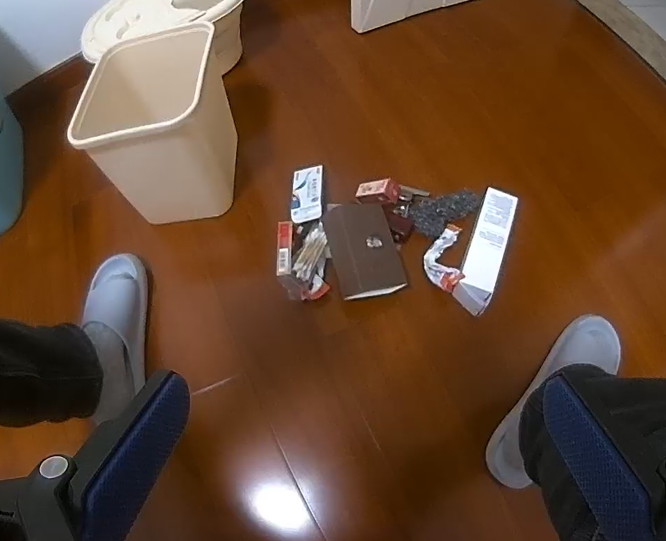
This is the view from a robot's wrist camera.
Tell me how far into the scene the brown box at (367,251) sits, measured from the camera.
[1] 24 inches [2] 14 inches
[1]
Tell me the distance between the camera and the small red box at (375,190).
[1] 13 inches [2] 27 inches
[2]
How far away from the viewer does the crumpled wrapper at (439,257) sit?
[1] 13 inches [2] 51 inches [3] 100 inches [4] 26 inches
[4]
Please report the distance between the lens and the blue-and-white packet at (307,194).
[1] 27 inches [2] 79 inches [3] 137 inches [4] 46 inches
[1]
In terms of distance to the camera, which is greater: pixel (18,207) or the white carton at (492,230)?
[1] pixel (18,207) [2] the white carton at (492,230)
[1]
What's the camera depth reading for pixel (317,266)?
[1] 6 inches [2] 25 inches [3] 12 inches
[2]
